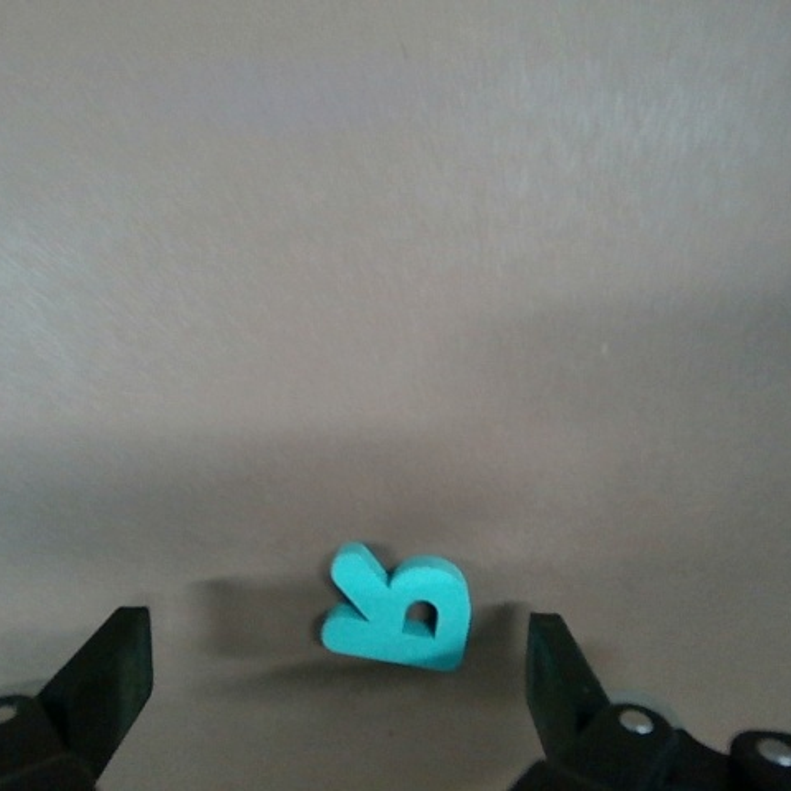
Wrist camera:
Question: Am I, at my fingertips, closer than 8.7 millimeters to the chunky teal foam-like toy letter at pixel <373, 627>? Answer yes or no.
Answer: no

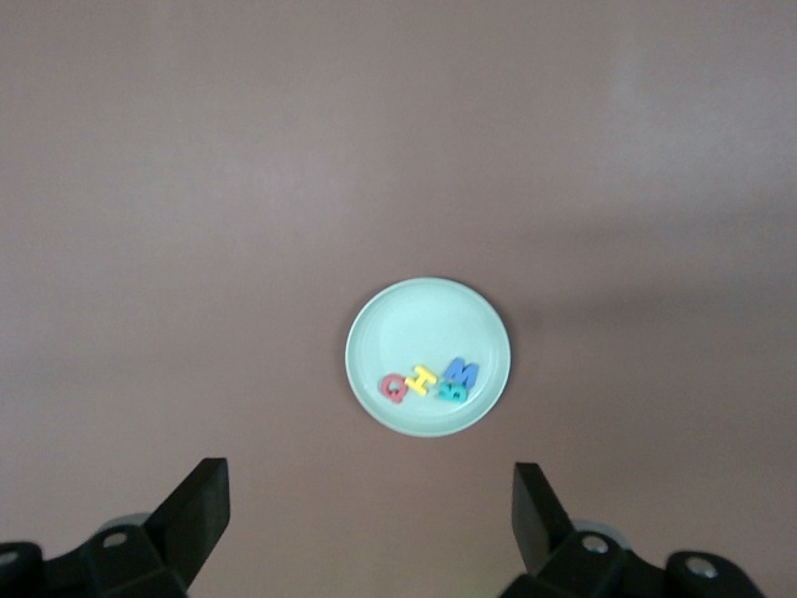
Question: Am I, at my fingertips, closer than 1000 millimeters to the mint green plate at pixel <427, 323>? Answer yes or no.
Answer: yes

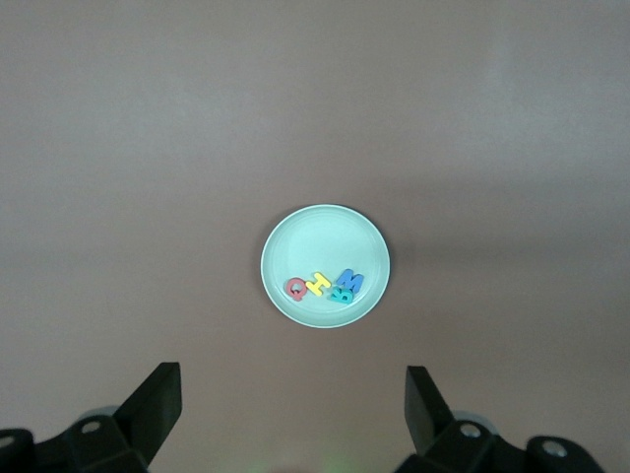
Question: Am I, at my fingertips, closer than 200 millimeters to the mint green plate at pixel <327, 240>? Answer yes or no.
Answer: no

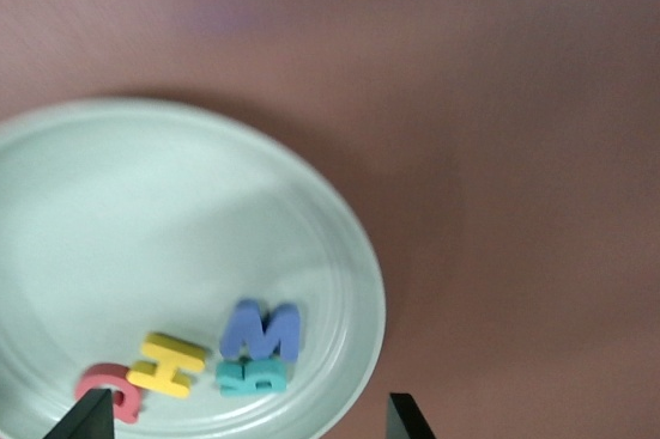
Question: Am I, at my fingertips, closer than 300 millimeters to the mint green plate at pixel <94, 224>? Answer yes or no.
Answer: yes

